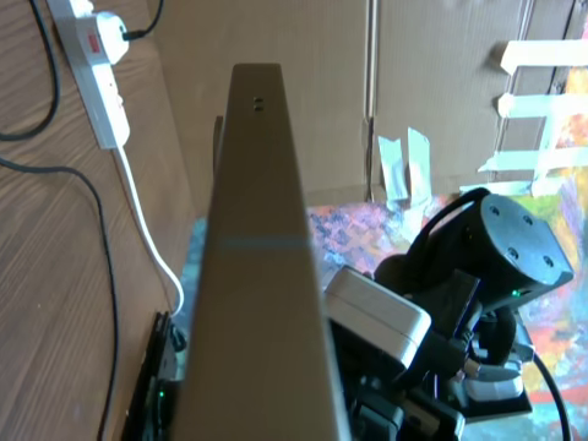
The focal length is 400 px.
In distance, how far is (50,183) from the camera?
0.365m

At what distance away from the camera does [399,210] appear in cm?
109.0

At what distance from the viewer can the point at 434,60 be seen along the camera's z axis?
875 mm

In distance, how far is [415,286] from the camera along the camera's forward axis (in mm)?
254

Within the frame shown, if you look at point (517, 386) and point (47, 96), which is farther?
point (47, 96)

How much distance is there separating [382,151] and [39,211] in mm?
791

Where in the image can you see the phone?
(263, 245)

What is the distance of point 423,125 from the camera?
0.954 metres

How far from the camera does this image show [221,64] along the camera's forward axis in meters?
0.835

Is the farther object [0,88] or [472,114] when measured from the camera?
[472,114]

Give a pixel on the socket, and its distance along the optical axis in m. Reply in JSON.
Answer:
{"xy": [101, 67], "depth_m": 0.444}

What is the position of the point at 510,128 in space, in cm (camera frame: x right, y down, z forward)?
(50.9, -21.9, 97.6)

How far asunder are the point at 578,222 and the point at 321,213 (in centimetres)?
71.9

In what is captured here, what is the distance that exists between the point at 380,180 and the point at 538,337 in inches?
34.61

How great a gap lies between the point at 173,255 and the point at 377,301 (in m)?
0.647

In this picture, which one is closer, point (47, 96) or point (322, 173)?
point (47, 96)

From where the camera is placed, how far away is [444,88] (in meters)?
0.910

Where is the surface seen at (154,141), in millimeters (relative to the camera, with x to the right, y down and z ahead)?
(-255, -144, 711)

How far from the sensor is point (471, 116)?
95.3cm
